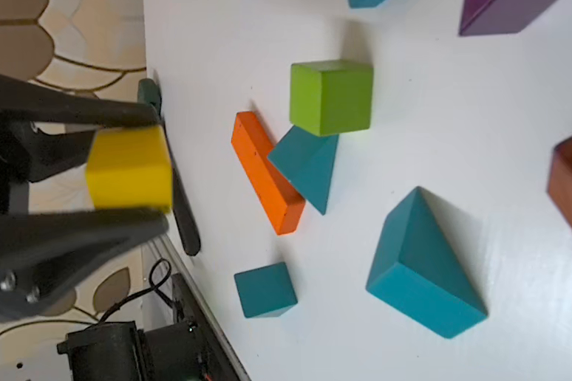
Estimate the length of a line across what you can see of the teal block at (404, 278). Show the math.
Actual size ≈ 3.6 cm
Endpoints: (373, 295), (453, 252)
Apparent size = sqrt((453 - 373)^2 + (295 - 252)^2) = 91 px
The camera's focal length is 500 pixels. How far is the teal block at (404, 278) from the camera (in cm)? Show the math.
Distance from the camera = focal length * actual size / apparent size = 500 * 3.6 / 91 = 19.8 cm
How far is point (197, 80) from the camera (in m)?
0.46
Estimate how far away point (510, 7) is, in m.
0.15
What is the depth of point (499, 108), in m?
0.18
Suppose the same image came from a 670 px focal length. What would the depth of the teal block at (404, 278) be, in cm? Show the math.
Distance from the camera = focal length * actual size / apparent size = 670 * 3.6 / 91 = 26.5 cm
